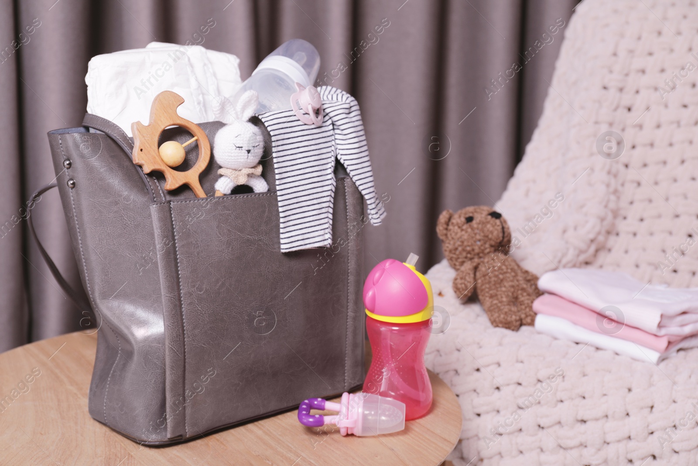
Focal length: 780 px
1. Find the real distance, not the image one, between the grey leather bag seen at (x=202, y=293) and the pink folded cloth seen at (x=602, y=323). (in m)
0.585
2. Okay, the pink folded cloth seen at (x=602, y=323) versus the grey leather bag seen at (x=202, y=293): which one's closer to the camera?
grey leather bag
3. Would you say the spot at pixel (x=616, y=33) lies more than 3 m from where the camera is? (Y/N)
N.
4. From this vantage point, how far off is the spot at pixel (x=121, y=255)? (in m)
0.817
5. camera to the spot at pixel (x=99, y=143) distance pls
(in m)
0.798
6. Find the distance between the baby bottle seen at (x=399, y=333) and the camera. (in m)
0.851
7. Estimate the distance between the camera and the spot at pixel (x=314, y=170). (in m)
0.867
